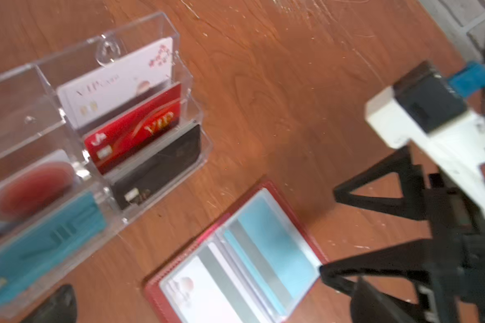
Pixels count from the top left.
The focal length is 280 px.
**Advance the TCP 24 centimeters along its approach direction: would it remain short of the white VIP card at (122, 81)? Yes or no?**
No

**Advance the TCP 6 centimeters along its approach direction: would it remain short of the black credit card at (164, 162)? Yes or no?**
Yes

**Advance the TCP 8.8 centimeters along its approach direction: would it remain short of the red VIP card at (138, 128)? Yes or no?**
Yes

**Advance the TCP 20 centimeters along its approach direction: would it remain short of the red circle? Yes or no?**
No

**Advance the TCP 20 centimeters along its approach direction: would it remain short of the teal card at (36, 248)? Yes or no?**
No

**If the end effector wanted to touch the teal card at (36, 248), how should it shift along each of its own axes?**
Left: 12.0 centimeters / down: 6.1 centimeters / forward: 7.8 centimeters

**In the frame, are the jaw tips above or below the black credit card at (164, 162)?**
Below

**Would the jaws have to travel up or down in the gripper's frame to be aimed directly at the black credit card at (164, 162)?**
Down

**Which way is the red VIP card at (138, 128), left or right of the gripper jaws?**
left

